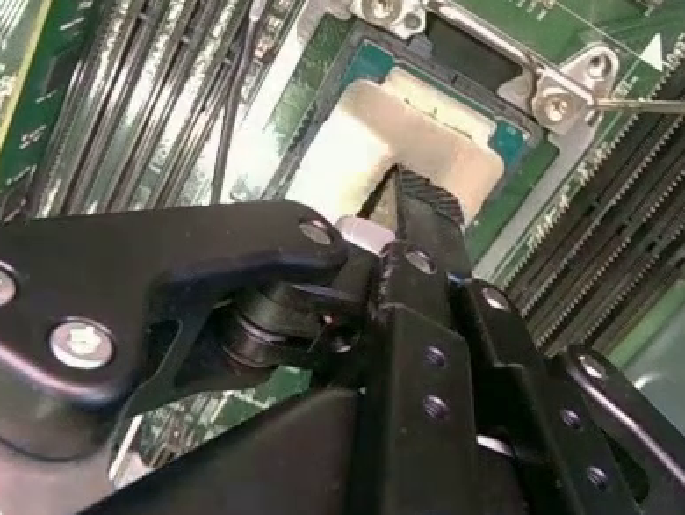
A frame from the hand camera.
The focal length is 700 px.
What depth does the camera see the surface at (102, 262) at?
Approximately 3.4 inches
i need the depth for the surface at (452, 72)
Approximately 6.3 inches
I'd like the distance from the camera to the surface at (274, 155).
Approximately 6.8 inches
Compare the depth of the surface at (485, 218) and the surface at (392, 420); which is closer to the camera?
The surface at (392, 420)
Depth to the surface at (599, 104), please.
Approximately 6.2 inches
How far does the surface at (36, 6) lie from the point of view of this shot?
Approximately 6.3 inches
